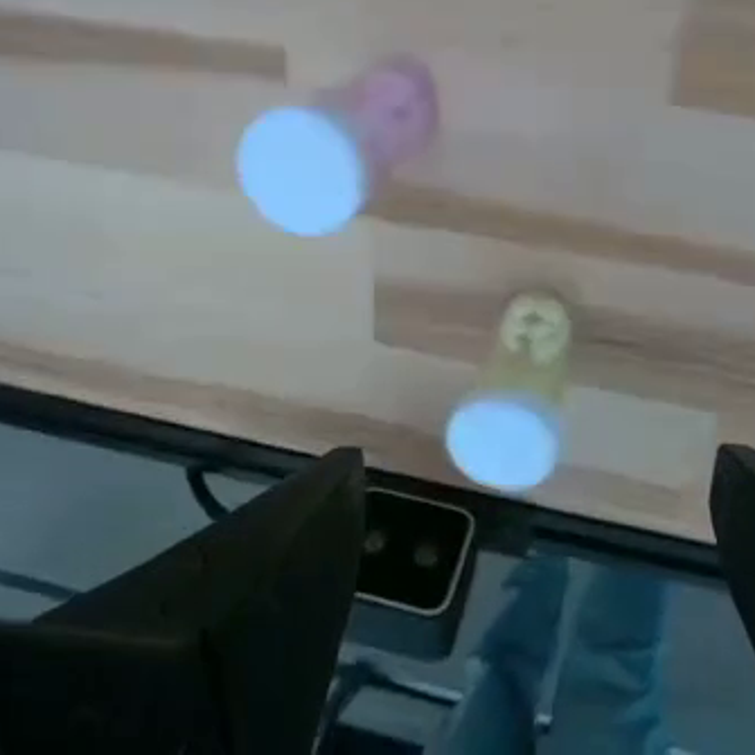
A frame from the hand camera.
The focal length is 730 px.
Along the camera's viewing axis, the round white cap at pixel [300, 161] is 13.9 centimetres out.
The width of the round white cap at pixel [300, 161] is 2.5 centimetres.
